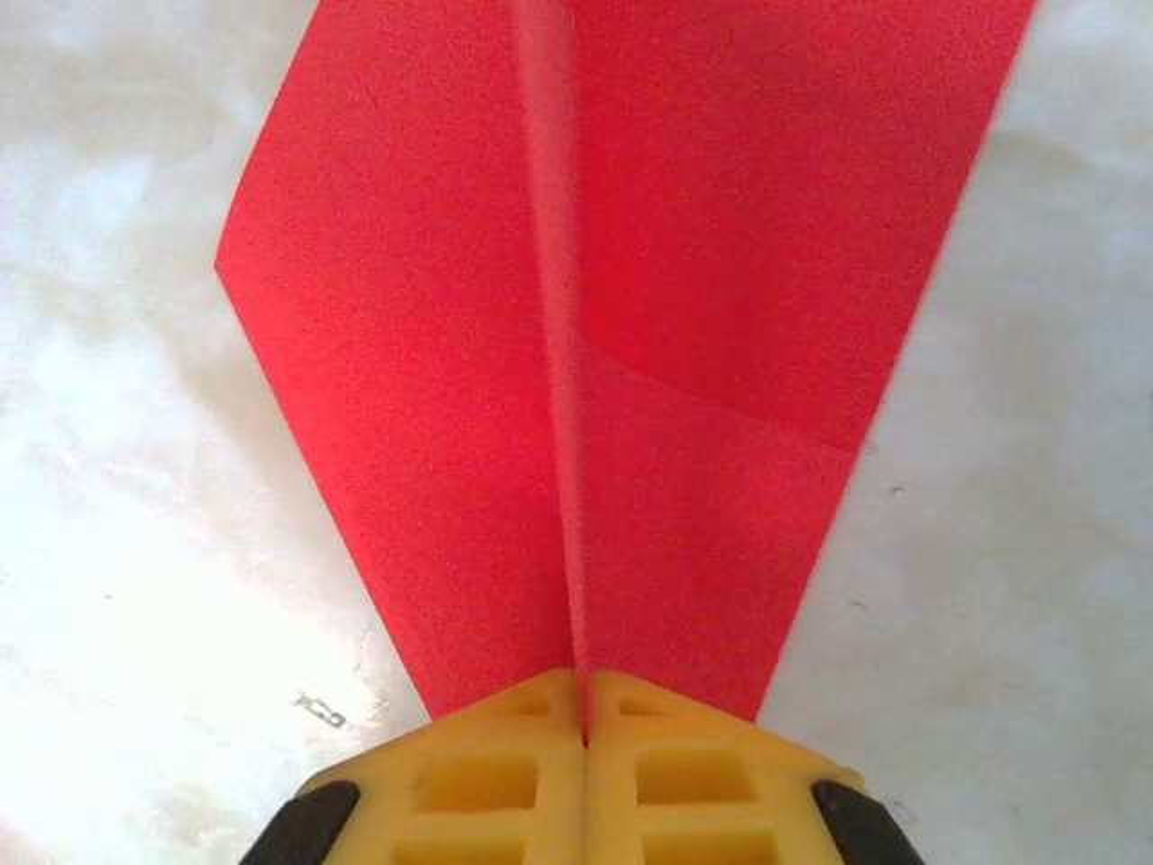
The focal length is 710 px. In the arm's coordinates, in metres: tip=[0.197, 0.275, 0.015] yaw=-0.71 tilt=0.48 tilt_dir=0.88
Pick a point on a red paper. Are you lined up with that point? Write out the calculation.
Red paper: at (573, 271)
Spot straight below the gripper: (581, 687)
Error right in the picture ≈ 0.000 m
Error up in the picture ≈ 0.060 m
Picture right, in the arm's axes = (cos(yaw), sin(yaw)) = (cos(-0.71), sin(-0.71)) = (0.758, -0.652)
Picture up, in the arm's axes = (-sin(yaw), cos(yaw)) = (0.652, 0.758)
Move = error right × picture right + error up × picture up = 0.000 × (0.758, -0.652) + 0.060 × (0.652, 0.758) = (0.039, 0.045) m
Goal = tip + move = (0.197, 0.275) + (0.039, 0.045) = (0.236, 0.320) m
Distance to move = √(0.039² + 0.045²) = 0.060 m
Lined up (within 0.02 m)? 0.060 ≥ 0.02, so no
